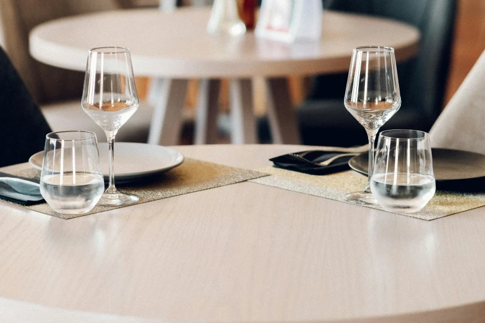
Q: At what distance from the camera does pixel [458, 223] appear? Answer in metres. Just the number.
A: 1.48
Q: Give me the range from the camera to the fork seen at [324, 162]. Answer in metres. Just the number.
A: 1.77
Q: Calculate the distance from the dark folded napkin seen at [312, 162] to the white ceramic plate seen at [131, 159]. Answer in metres. Just the number.
A: 0.29
Q: Compared with pixel [56, 267], is the dark folded napkin seen at [312, 162] closer to the camera? (yes/no)
A: No.
Q: How far from the camera would you say the white ceramic plate is? Answer in metres. Just the number.
A: 1.75
Q: the depth at the wine glass seen at [111, 104]? Answer in metres. Just the number.
A: 1.54
Q: Tell me the distance between the fork seen at [324, 162] and the wine glass seen at [111, 104]. Answer in metres. Just the number.
A: 0.41
Q: Less than 0.7 meters from the camera: is that where pixel [158, 260] is? (yes/no)
A: No.
